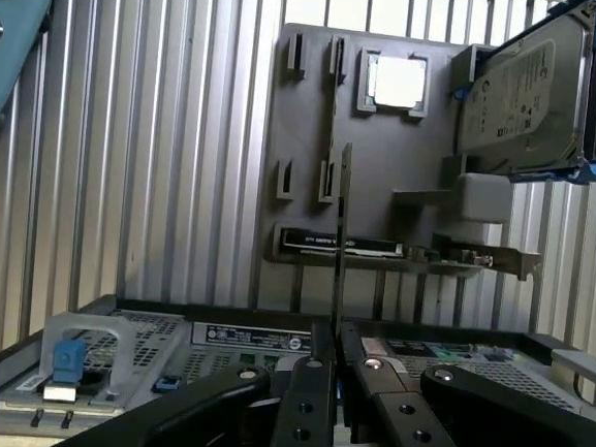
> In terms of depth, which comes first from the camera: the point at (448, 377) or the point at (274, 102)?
point at (448, 377)
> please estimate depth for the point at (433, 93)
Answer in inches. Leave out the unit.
14.8
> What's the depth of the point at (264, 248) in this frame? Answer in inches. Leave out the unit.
14.8
